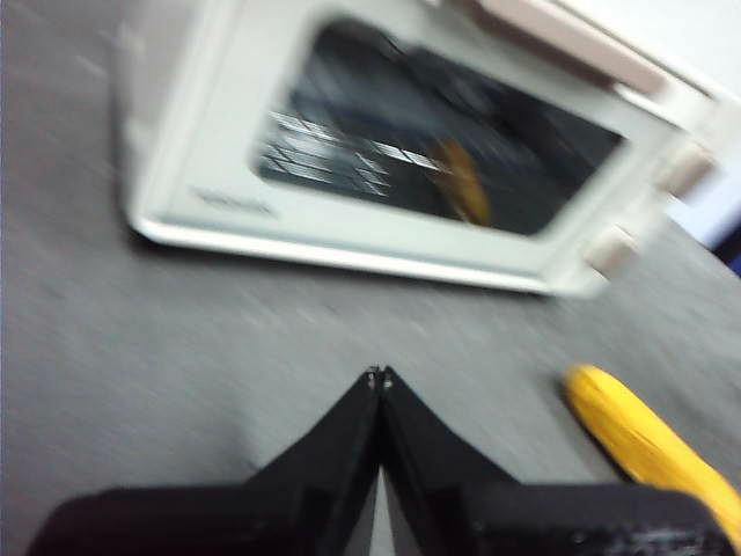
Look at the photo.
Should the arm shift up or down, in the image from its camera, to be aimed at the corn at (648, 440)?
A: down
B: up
A
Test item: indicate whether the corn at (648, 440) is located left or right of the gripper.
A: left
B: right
B
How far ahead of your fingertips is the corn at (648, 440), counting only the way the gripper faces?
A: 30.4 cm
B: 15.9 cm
B
